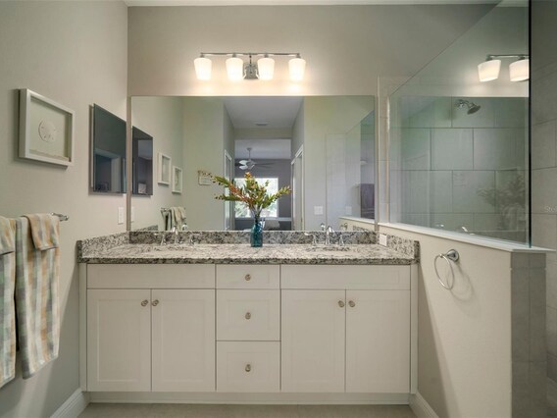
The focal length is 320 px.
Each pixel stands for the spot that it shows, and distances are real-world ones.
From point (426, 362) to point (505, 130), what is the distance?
1.20 meters

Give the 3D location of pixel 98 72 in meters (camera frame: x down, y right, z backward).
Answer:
(-0.82, -1.08, -1.87)

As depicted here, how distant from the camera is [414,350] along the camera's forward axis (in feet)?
5.81

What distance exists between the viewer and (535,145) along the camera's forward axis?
220cm

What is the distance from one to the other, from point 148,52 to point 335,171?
1598 millimetres

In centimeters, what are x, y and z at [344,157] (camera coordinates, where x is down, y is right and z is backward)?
(-38, 48, -237)

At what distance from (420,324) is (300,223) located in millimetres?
969

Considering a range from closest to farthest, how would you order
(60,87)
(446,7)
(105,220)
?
1. (60,87)
2. (105,220)
3. (446,7)

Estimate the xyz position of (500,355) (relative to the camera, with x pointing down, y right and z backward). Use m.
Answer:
(0.54, 0.82, -1.22)

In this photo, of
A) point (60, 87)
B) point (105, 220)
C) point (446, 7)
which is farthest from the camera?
point (446, 7)

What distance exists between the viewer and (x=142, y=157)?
2247 millimetres

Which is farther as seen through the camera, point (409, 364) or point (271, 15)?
point (271, 15)

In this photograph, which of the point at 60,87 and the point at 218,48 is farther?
the point at 218,48

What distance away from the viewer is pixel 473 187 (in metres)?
1.68

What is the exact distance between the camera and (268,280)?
174 centimetres

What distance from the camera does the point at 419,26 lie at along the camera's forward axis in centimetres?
232

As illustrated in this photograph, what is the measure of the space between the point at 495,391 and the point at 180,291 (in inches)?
57.2

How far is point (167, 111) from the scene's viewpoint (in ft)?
7.52

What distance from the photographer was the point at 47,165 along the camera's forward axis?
1436 mm

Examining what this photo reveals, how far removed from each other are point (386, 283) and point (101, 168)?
1792 millimetres

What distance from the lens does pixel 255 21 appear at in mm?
2264

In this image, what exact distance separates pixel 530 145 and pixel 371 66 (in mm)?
1391

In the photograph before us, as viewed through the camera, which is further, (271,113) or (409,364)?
(271,113)
